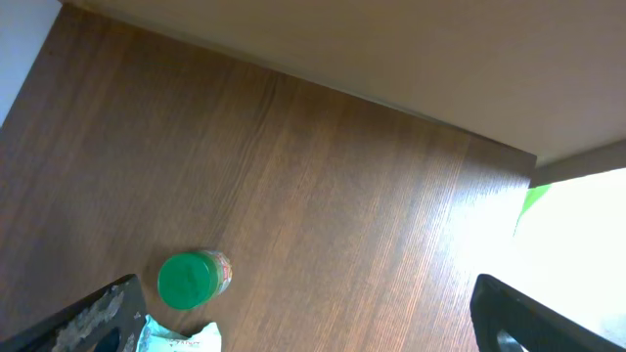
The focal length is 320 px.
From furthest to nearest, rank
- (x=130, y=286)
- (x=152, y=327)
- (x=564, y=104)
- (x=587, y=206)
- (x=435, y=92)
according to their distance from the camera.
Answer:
(x=587, y=206)
(x=152, y=327)
(x=435, y=92)
(x=564, y=104)
(x=130, y=286)

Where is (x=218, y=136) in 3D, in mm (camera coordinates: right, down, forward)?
(-140, -59, 487)

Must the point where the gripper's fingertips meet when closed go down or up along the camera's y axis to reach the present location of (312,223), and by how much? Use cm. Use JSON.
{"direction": "down", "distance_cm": 3.5}

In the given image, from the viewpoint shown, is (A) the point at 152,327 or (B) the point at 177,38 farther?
(B) the point at 177,38

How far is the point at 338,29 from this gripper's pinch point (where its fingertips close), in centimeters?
32.0

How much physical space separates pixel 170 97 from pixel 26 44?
25.8cm

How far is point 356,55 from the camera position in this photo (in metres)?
0.383

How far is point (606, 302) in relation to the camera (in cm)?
75.2

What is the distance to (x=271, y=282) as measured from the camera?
447 millimetres

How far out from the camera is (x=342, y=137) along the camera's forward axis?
47.2 cm

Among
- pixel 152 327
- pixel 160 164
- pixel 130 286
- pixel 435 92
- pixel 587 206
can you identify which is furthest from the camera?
pixel 587 206

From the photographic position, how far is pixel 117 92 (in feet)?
1.680

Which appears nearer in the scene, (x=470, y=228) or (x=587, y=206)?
(x=470, y=228)

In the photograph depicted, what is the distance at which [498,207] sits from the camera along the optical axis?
442 millimetres

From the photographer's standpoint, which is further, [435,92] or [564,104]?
[435,92]

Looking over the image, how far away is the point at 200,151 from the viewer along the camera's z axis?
485 mm

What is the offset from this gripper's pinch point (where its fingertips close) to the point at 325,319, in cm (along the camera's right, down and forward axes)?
(2.1, 16.4, 34.0)

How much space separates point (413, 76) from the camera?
0.381 m

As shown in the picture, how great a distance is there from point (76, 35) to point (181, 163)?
30.2 cm

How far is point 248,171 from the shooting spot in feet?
1.557

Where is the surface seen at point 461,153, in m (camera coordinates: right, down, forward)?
(0.218, -0.032, 0.457)

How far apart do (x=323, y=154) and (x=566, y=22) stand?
11.93 inches

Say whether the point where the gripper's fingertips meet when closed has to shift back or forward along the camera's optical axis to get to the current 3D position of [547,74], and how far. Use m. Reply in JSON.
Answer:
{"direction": "forward", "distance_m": 0.201}

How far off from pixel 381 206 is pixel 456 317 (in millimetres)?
176

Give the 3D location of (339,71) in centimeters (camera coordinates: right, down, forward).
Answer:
(4.1, -14.1, 43.4)

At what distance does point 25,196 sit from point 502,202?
2.364 feet

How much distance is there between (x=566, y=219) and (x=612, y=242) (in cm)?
15.4
